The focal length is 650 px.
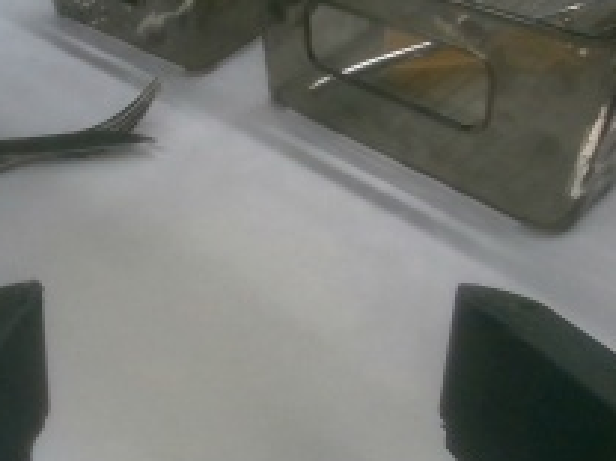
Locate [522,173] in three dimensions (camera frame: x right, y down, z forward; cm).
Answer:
(7.2, -1.9, 24.2)

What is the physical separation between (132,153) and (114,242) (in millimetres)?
59

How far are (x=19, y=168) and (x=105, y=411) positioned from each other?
152 mm

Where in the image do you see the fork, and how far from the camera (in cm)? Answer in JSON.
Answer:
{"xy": [129, 117], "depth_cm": 31.3}

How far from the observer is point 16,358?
0.081 meters

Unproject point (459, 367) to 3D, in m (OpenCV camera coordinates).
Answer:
(0.022, 0.021, 0.101)

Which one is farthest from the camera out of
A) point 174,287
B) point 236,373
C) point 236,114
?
point 236,114

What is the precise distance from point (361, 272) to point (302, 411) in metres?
0.062

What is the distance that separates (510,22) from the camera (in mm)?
210

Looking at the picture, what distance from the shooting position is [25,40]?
39.1 centimetres

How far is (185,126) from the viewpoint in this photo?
31.4 centimetres

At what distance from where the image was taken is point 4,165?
0.298m

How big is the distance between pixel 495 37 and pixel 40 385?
17.7 centimetres

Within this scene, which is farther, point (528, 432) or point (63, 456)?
point (63, 456)

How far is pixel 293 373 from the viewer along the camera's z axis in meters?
0.213

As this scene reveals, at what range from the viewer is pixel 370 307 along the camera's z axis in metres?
0.231

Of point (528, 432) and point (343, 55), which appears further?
point (343, 55)

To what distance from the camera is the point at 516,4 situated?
0.365 metres
